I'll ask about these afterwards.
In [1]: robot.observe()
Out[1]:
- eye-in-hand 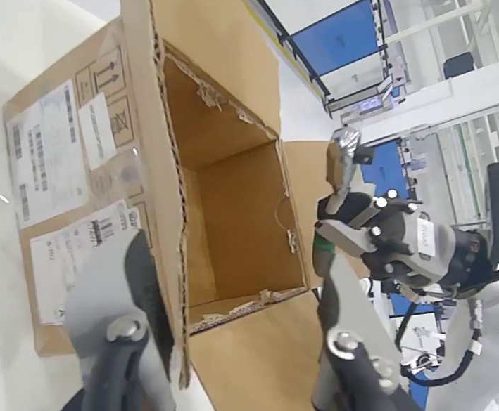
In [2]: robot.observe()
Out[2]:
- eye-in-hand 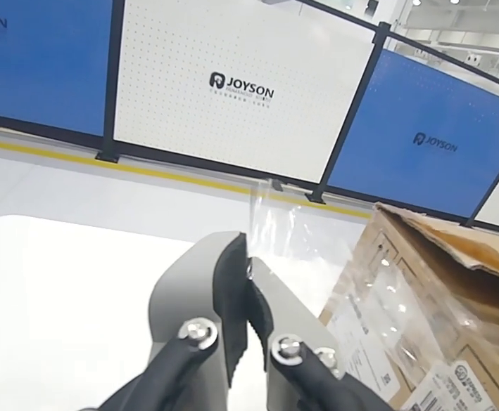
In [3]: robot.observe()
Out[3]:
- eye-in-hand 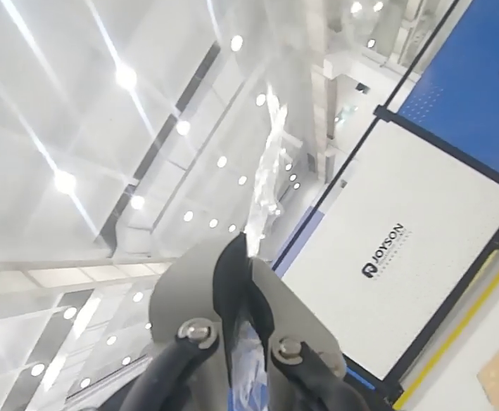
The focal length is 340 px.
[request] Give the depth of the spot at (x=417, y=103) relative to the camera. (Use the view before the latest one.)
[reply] roughly 2.37 m
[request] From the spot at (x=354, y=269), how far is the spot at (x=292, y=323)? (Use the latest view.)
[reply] roughly 2.26 m
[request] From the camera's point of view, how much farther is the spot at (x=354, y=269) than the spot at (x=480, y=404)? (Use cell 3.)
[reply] roughly 0.88 m
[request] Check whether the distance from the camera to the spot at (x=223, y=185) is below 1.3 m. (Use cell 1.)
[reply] yes
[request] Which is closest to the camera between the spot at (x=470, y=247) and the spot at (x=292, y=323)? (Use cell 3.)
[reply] the spot at (x=292, y=323)
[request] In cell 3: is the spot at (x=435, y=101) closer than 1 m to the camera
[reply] no
